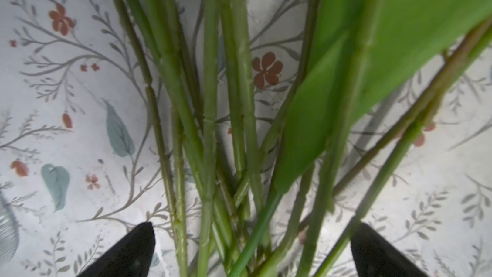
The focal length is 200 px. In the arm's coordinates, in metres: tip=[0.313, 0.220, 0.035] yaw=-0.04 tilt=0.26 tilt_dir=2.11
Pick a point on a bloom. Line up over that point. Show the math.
Bloom: pixel (269, 67)
Going straight down, the gripper lands at: (251, 234)
Offset right in the image: about 0.006 m
Offset up in the image: about 0.070 m
Image right, in the arm's axes = (cos(yaw), sin(yaw)) = (cos(-0.04), sin(-0.04)) = (0.999, -0.040)
Image up, in the arm's axes = (-sin(yaw), cos(yaw)) = (0.040, 0.999)
Move = offset right * image right + offset up * image up = 0.006 * (0.999, -0.040) + 0.070 * (0.040, 0.999) = (0.009, 0.070) m
Goal = tip + move = (0.313, 0.220) + (0.009, 0.070) = (0.322, 0.290) m
Length of the move = sqrt(0.009^2 + 0.070^2) = 0.071 m
Lined up before moving (within 0.02 m)? 0.071 >= 0.02, so no
